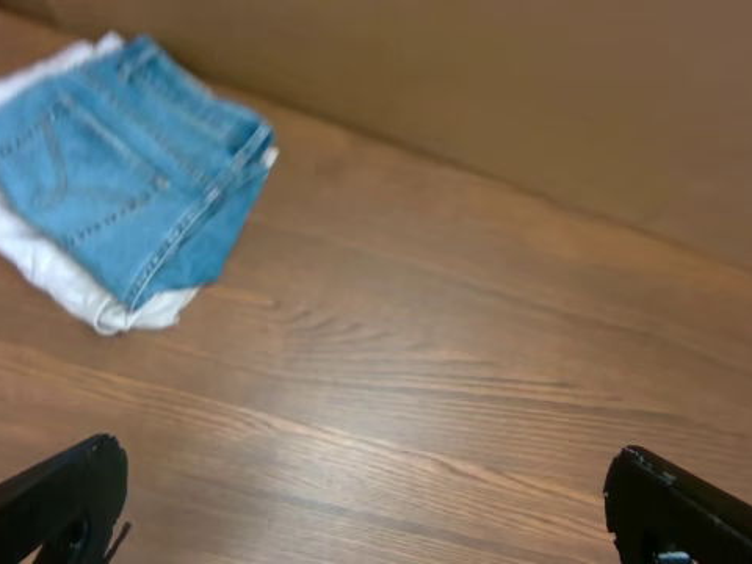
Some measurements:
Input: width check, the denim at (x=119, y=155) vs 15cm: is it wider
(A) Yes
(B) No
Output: A
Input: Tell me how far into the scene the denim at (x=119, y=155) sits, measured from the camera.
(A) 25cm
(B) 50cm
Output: B
